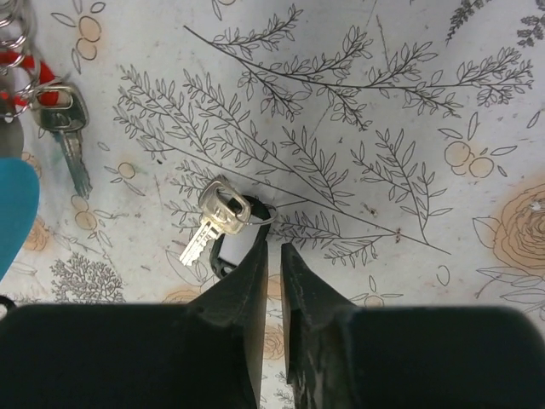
Is the separation between the spot at (472,252) and the camera under 8.9 cm? Yes or no?
=> No.
Tell me whether the spot at (437,166) is closer to the camera than the spot at (241,221). Yes or no?
=> Yes.
Please determine how far apart the spot at (49,35) and the spot at (241,221) are. I need it in cm.
=> About 10.9 cm apart.
What is the depth value of the spot at (49,35)? I need it in cm.
=> Roughly 13.4 cm from the viewpoint.
Of the two, the spot at (101,192) and the spot at (88,58), which one is farther back?
=> The farther one is the spot at (101,192).
What's the depth of the spot at (19,17) in this frame? I need it in cm.
=> Somewhere near 13.3 cm.
